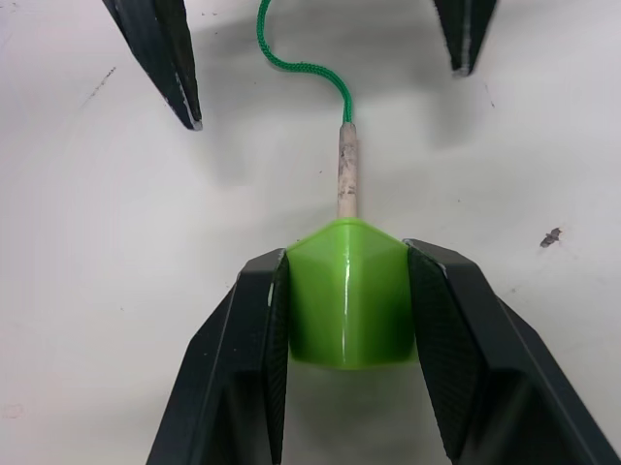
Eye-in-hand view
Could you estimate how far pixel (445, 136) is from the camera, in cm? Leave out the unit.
11
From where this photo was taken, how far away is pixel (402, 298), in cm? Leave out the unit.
9
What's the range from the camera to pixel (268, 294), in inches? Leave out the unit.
3
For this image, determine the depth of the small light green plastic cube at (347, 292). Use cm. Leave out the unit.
8
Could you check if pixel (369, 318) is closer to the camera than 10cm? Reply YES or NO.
YES
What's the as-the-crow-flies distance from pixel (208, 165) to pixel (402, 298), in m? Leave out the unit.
0.07
